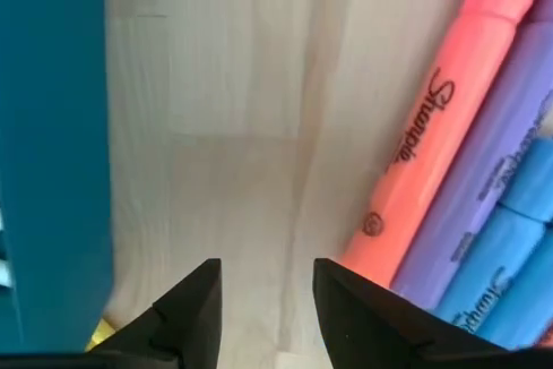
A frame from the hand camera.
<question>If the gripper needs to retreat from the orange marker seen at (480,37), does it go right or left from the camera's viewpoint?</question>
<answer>left</answer>
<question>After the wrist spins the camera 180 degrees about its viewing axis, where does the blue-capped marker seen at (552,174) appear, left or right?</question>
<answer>left</answer>
